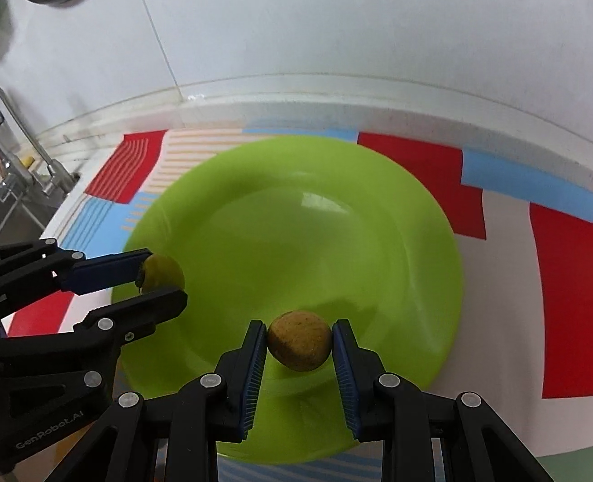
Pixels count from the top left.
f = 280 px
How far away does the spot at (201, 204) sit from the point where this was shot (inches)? Roughly 7.7 inches.
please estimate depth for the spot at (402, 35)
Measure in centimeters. Roughly 14.5 centimeters.
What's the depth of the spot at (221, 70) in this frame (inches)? Roughly 8.4 inches.
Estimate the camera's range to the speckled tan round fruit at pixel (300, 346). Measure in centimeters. Roughly 10.5 centimeters.
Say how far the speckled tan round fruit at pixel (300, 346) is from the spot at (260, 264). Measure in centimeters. Roughly 7.2 centimeters.
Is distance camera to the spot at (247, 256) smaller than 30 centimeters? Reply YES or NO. YES.
